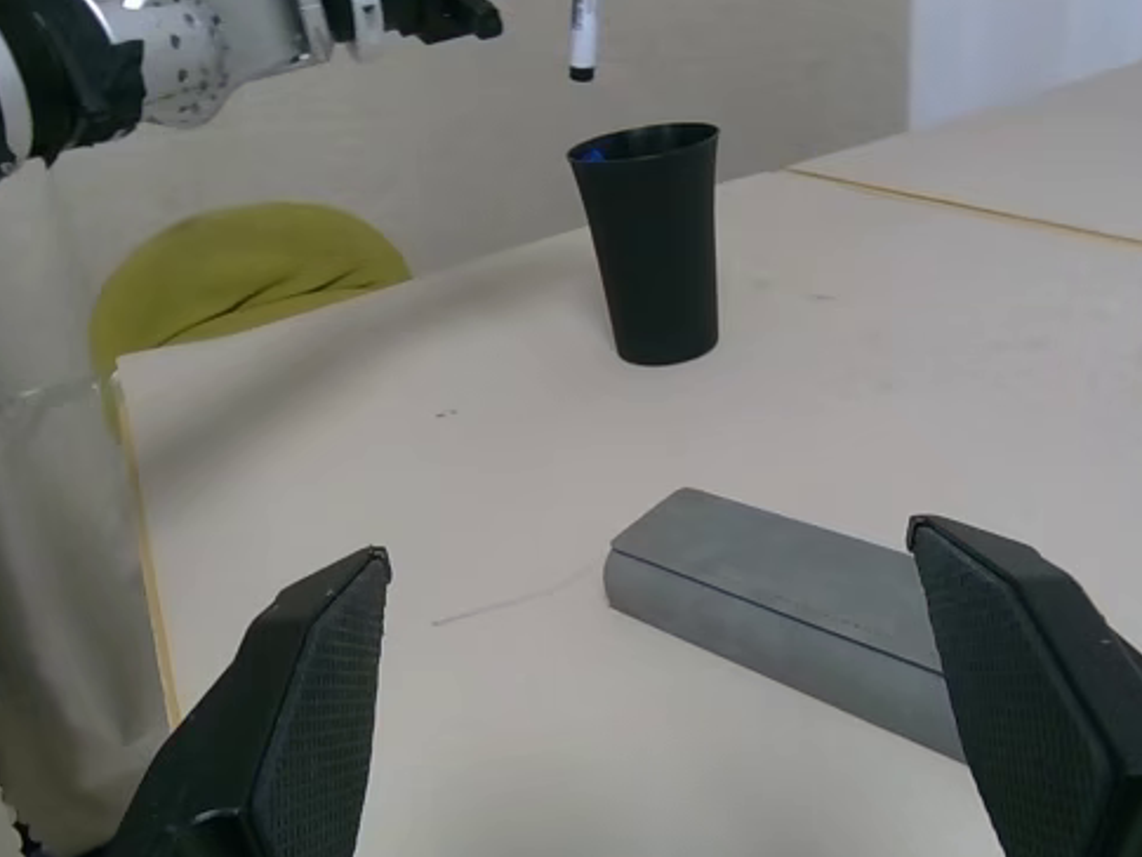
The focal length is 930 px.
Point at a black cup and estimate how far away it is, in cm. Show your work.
Location: (646, 180)
Endpoints: (645, 128), (645, 363)
Size in pixels = 363 - 128 = 235 px
Physical size ~ 13.0 cm
Distance = focal length * physical size / size in pixels = 930 * 13.0 / 235 = 51.4 cm
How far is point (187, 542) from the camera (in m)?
0.46
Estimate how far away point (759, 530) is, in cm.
33.1
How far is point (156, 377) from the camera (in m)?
0.66
